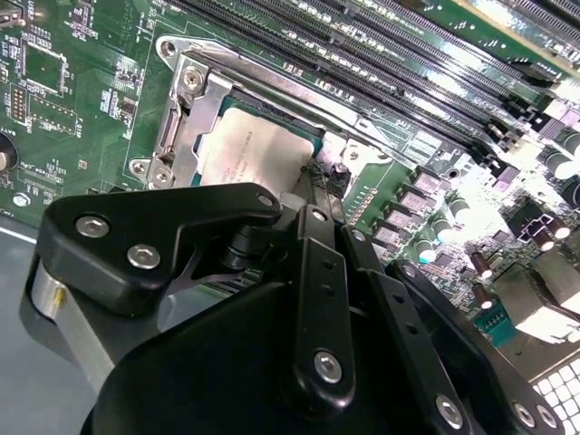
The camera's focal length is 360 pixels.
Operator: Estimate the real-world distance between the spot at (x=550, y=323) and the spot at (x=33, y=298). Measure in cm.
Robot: about 19.3 centimeters
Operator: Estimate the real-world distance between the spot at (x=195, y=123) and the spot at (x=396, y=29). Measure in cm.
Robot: about 8.2 centimeters
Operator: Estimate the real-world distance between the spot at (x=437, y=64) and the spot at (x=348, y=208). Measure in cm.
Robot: about 6.9 centimeters
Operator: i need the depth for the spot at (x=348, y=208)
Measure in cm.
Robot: about 16.8 centimeters
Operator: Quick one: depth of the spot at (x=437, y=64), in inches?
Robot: about 5.0 inches
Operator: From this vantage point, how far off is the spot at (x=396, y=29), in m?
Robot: about 0.122 meters
